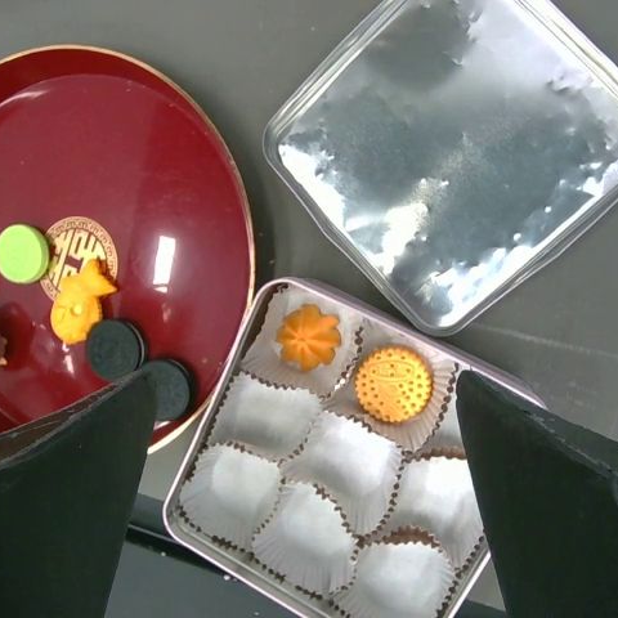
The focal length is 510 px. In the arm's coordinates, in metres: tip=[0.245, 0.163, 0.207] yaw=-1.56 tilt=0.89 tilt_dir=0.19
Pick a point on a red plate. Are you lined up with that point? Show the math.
Red plate: pixel (74, 142)
Going straight down, the gripper lands at: (370, 345)
Error right in the picture: about -0.224 m
Error up in the picture: about 0.147 m
Picture right, in the arm's axes = (cos(yaw), sin(yaw)) = (cos(-1.56), sin(-1.56)) = (0.011, -1.000)
Picture up, in the arm's axes = (-sin(yaw), cos(yaw)) = (1.000, 0.011)
Move = error right * picture right + error up * picture up = -0.224 * (0.011, -1.000) + 0.147 * (1.000, 0.011) = (0.145, 0.226) m
Goal = tip + move = (0.245, 0.163) + (0.145, 0.226) = (0.390, 0.389) m
Distance to move = sqrt(0.145^2 + 0.226^2) = 0.269 m
Lined up (within 0.02 m)? 0.269 >= 0.02, so no
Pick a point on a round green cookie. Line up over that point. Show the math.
Round green cookie: pixel (22, 247)
Going straight down, the gripper lands at: (370, 345)
Error right in the picture: about -0.264 m
Error up in the picture: about 0.069 m
Picture right, in the arm's axes = (cos(yaw), sin(yaw)) = (cos(-1.56), sin(-1.56)) = (0.011, -1.000)
Picture up, in the arm's axes = (-sin(yaw), cos(yaw)) = (1.000, 0.011)
Move = error right * picture right + error up * picture up = -0.264 * (0.011, -1.000) + 0.069 * (1.000, 0.011) = (0.066, 0.265) m
Goal = tip + move = (0.245, 0.163) + (0.066, 0.265) = (0.311, 0.428) m
Distance to move = sqrt(0.066^2 + 0.265^2) = 0.273 m
Lined up before moving (within 0.02 m)? 0.273 >= 0.02, so no
